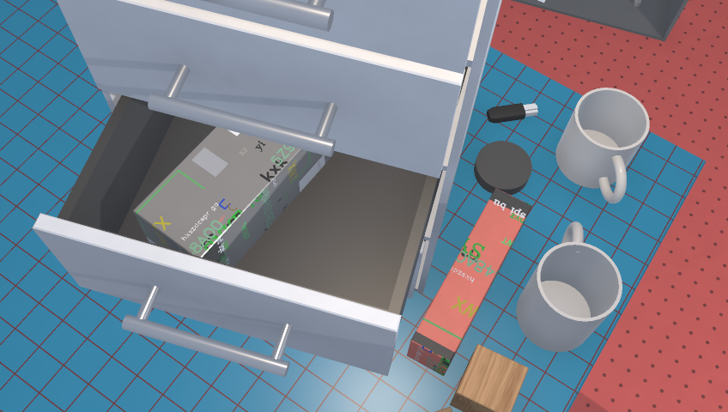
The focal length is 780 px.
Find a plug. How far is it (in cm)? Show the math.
Pixel: (511, 112)
Edge pixels: (488, 115), (536, 109)
Size in the image = √((536 − 488)² + (115 − 109)²) = 48 px
True size ≈ 5.5 cm
Distance = focal length × true size ÷ size in the image = 780 × 5.5 ÷ 48 = 89.4 cm
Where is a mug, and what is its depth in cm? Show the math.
Pixel: (606, 127)
Edge pixels: (583, 185), (626, 92)
Size in the image = √((626 − 583)² + (185 − 92)²) = 102 px
True size ≈ 10.3 cm
Distance = focal length × true size ÷ size in the image = 780 × 10.3 ÷ 102 = 78.8 cm
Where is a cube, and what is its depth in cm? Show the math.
Pixel: (488, 383)
Edge pixels: (463, 374), (516, 398)
Size in the image = √((516 − 463)² + (398 − 374)²) = 58 px
True size ≈ 4.9 cm
Distance = focal length × true size ÷ size in the image = 780 × 4.9 ÷ 58 = 65.9 cm
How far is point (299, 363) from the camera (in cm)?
72.8
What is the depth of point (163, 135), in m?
0.68
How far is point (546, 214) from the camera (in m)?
0.81
